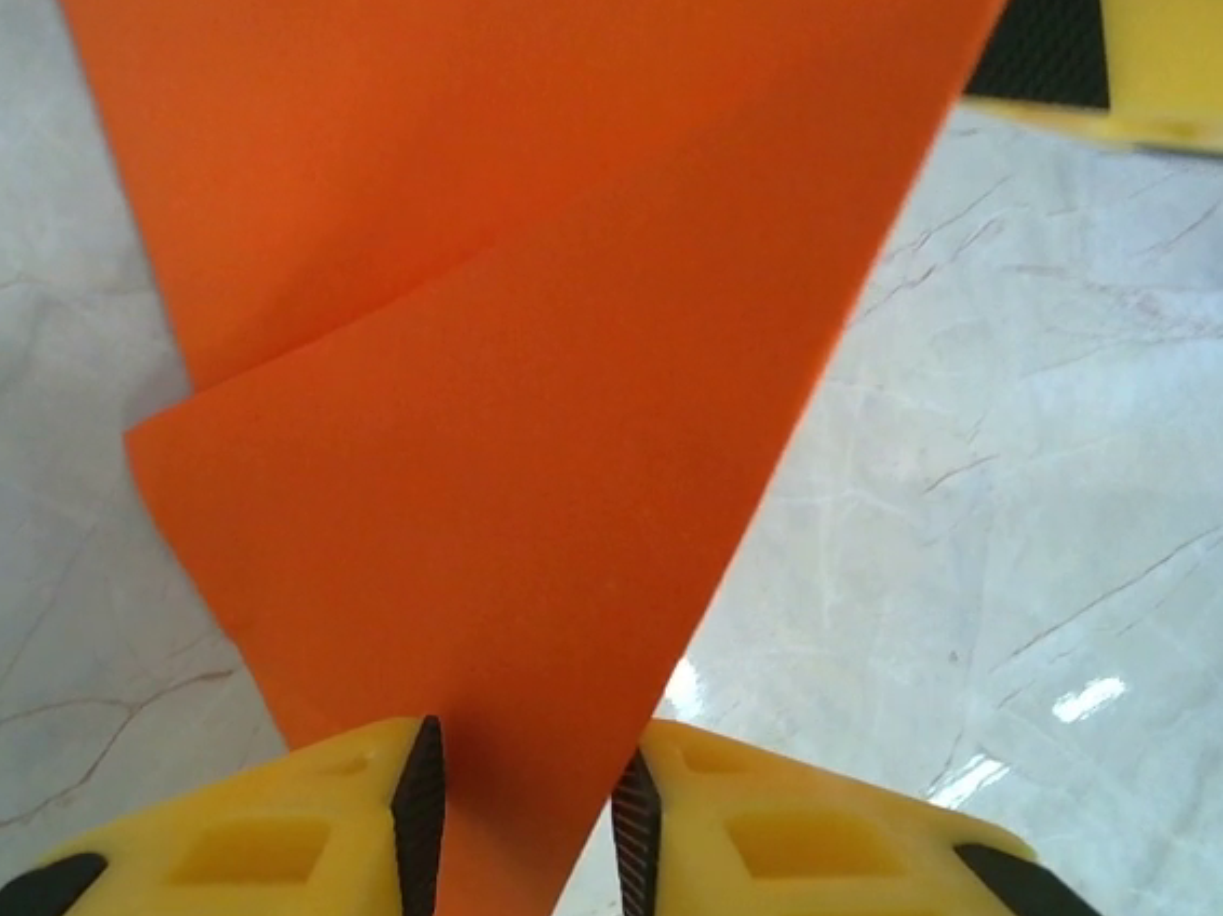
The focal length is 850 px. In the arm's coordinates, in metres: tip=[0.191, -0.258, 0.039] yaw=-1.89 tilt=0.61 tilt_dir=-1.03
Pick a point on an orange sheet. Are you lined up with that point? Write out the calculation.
Orange sheet: at (424, 145)
Spot straight below the gripper: (526, 762)
Error right in the picture ≈ -0.010 m
Error up in the picture ≈ 0.067 m
Picture right, in the arm's axes = (cos(yaw), sin(yaw)) = (cos(-1.89), sin(-1.89)) = (-0.314, -0.949)
Picture up, in the arm's axes = (-sin(yaw), cos(yaw)) = (0.949, -0.314)
Move = error right · picture right + error up · picture up = -0.010 · (-0.314, -0.949) + 0.067 · (0.949, -0.314) = (0.067, -0.012) m
Target = tip + move = (0.191, -0.258) + (0.067, -0.012) = (0.258, -0.270) m
Length of the move = √(0.067² + (-0.012)²) = 0.068 m
Lined up (within 0.02 m)? 0.068 ≥ 0.02, so no
